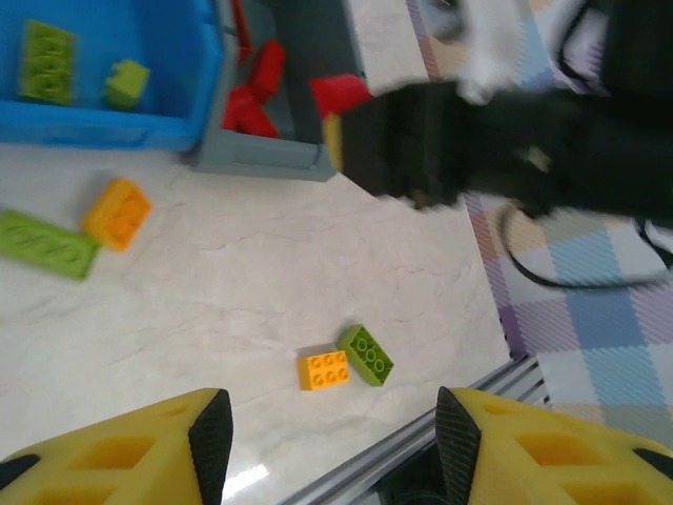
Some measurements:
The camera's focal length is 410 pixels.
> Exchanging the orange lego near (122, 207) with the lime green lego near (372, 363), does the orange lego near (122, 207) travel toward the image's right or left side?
right
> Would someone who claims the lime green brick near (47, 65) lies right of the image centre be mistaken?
yes
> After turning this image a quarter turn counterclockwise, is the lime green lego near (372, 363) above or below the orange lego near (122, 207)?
above
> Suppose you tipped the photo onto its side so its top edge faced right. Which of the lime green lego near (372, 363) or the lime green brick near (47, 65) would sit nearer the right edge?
the lime green brick
